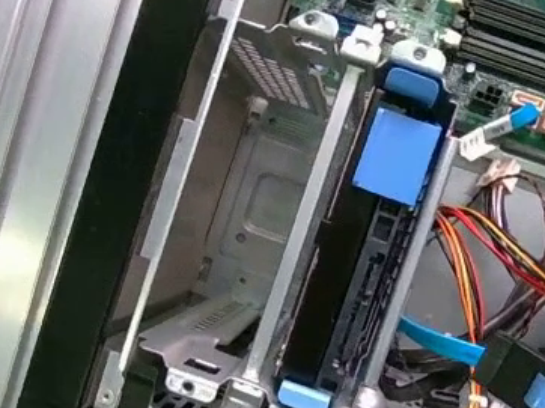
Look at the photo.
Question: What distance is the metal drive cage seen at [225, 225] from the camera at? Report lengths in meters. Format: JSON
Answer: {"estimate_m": 0.353}

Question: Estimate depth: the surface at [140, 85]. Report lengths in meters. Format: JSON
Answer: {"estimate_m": 0.183}

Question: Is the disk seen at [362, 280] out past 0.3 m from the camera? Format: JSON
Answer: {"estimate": false}

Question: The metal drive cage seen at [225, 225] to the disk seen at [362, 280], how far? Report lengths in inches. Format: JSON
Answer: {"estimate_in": 6.7}

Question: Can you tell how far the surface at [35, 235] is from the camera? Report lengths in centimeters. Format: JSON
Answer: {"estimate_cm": 37.6}

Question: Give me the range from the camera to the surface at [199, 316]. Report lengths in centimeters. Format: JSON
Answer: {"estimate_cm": 26.8}

